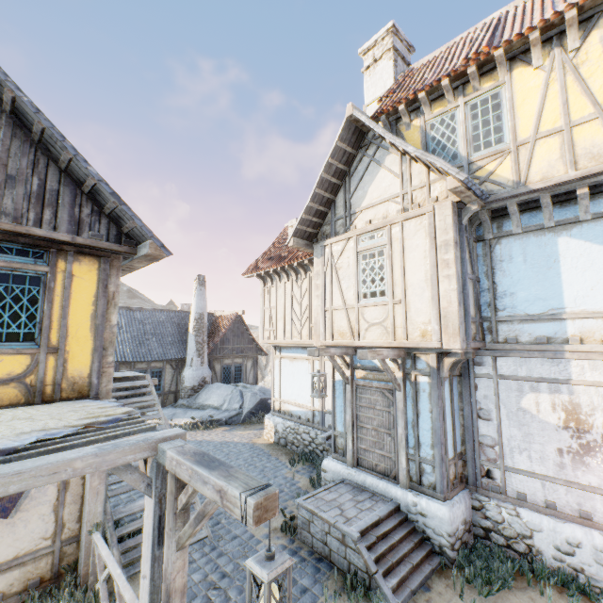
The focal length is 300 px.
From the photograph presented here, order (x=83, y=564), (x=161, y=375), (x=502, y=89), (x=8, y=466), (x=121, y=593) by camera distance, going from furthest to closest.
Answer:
1. (x=161, y=375)
2. (x=502, y=89)
3. (x=83, y=564)
4. (x=121, y=593)
5. (x=8, y=466)

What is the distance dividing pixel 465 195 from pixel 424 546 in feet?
22.3

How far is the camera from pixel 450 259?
239 inches

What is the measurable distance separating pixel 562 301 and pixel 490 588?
521 cm

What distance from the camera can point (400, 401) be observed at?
21.9 ft

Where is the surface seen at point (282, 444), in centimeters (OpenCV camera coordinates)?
(-76, 561, 1186)

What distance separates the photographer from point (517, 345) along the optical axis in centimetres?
608

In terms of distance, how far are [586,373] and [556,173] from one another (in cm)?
364

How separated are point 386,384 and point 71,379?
252 inches

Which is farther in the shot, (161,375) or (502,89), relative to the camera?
(161,375)

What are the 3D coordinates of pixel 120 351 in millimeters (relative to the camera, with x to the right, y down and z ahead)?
(-9559, 2657, 15891)

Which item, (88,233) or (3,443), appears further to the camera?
(88,233)

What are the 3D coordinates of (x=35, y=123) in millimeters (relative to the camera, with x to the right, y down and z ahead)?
(-4231, -2823, 4793)

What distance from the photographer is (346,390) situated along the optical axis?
7.85 meters

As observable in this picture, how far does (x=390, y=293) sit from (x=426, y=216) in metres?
1.83

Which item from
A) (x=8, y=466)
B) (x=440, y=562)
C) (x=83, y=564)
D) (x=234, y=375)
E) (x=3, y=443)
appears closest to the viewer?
(x=8, y=466)

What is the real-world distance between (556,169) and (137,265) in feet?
28.2

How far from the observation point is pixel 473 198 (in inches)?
234

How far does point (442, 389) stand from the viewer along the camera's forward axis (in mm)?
6277

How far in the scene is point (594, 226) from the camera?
18.1ft

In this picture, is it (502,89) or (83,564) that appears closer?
(83,564)

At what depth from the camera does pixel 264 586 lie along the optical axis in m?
2.24

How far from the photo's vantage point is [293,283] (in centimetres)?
1156
